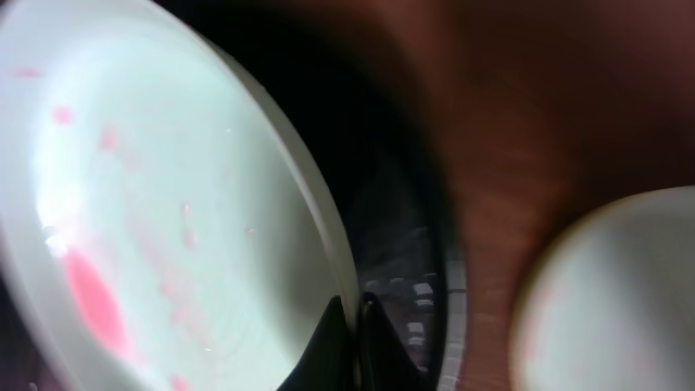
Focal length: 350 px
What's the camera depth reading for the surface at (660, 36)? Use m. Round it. 0.23 m
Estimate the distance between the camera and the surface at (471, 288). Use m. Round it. 0.22 m
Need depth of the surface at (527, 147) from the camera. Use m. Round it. 0.23 m
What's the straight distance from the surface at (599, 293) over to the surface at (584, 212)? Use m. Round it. 0.05 m
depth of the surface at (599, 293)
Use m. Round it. 0.22 m
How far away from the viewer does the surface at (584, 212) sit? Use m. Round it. 0.23 m
